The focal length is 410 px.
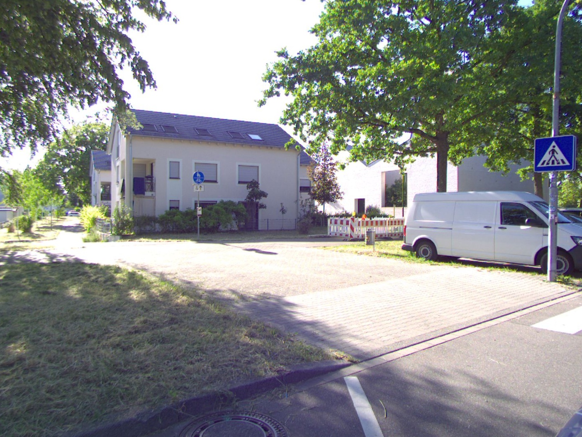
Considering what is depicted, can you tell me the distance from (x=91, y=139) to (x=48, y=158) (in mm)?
7705

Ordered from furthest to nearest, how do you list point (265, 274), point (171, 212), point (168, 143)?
point (168, 143) > point (171, 212) > point (265, 274)

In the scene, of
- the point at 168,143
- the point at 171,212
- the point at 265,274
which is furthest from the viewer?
the point at 168,143

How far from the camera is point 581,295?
8.12m

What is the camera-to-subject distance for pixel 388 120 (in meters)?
19.0

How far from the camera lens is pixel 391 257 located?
12.9 m

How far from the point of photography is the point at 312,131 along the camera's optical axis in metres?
20.2

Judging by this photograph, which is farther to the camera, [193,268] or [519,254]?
[519,254]

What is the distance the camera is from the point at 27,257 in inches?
450

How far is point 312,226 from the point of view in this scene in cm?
3451

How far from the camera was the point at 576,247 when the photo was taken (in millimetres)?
10106

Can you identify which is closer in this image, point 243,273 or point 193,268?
point 243,273

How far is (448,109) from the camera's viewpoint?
18.5 meters

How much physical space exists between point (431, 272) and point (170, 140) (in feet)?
80.9

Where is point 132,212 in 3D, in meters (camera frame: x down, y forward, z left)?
(-0.40, 29.09, 11.50)

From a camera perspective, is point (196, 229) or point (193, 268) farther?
point (196, 229)

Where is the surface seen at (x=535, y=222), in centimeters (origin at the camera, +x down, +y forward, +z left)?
(10, 1069, -600)

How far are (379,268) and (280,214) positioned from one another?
2468 cm

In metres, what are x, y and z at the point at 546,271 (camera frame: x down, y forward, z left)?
(1.25, 10.73, -6.27)

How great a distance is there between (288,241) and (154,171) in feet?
54.4

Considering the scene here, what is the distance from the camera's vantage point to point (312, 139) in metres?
20.5

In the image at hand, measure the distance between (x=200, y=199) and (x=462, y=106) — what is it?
63.3 ft

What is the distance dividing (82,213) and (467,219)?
129 ft
